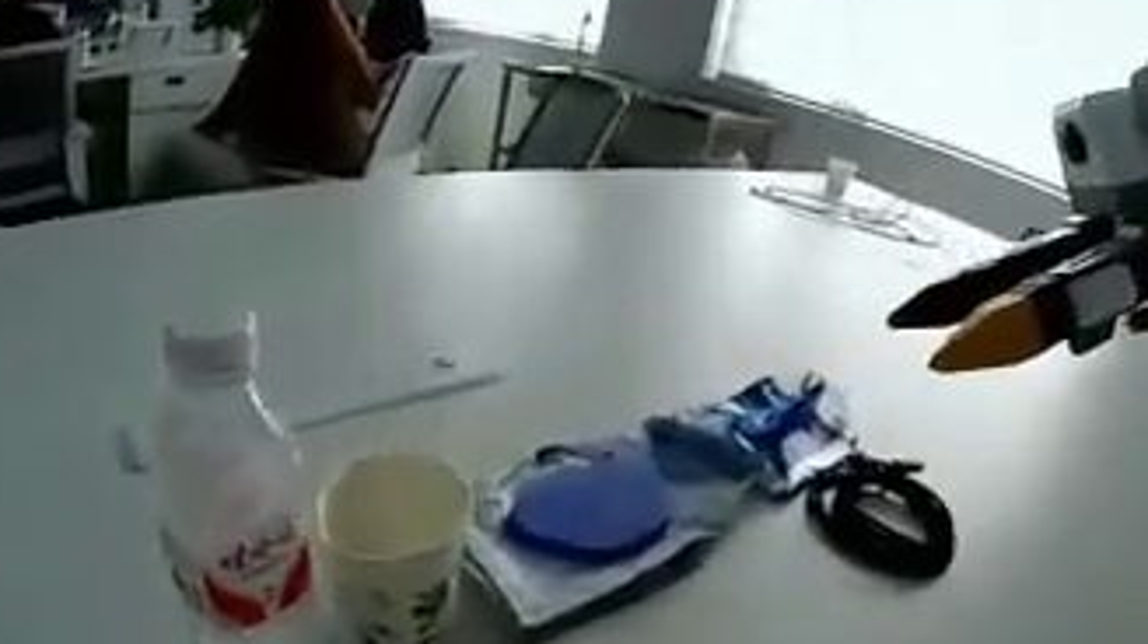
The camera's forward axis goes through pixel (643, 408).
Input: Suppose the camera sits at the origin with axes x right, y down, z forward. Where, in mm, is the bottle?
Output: (-138, 25, 219)
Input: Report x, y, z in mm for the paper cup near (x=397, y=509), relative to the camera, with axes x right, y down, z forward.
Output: (-112, 55, 327)
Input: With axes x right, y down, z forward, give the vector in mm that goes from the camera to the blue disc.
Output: (-32, 71, 440)
